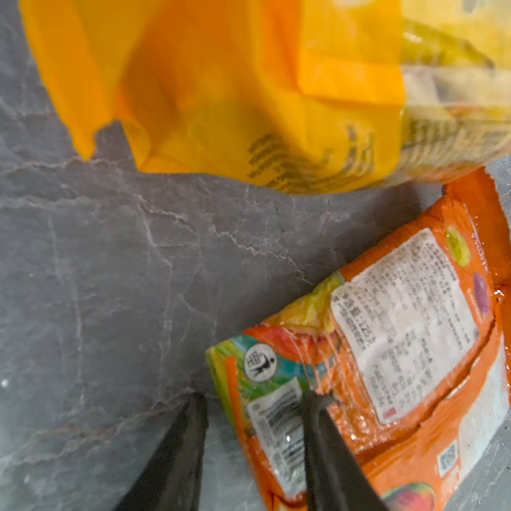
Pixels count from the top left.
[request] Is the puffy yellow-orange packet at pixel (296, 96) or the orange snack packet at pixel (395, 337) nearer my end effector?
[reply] orange snack packet
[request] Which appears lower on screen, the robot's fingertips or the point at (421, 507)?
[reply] the point at (421, 507)
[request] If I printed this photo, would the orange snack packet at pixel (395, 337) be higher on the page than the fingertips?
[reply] yes
